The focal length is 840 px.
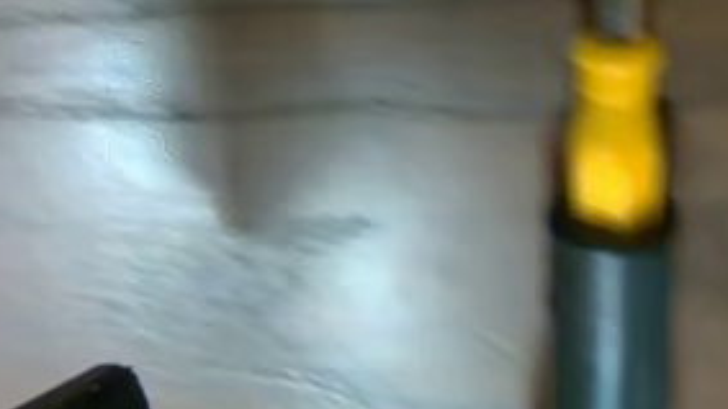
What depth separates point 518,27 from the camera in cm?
10.3

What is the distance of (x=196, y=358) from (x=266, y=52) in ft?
0.17

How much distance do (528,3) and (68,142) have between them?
2.46 inches

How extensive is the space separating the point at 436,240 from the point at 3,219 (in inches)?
2.31

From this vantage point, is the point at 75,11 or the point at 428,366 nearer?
the point at 75,11

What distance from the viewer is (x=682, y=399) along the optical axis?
0.451 ft

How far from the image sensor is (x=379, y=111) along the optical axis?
0.365 feet

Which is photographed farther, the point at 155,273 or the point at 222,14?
the point at 155,273

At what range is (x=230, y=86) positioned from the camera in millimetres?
111

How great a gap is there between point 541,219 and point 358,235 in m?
0.03

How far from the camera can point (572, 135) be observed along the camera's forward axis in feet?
0.34

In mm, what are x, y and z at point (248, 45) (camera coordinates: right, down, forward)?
(-14, -20, 108)

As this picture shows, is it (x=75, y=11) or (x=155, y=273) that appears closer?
(x=75, y=11)

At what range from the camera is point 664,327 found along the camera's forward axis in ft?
0.36

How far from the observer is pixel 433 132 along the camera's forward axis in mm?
112

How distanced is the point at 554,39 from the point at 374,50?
0.02 m

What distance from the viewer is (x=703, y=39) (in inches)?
4.01

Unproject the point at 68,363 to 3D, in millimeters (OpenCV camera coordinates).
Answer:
(-43, 23, 139)

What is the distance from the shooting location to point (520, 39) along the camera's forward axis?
0.342ft

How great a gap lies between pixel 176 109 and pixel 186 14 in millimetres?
13

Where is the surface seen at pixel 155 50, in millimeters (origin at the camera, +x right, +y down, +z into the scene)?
(-25, -19, 109)
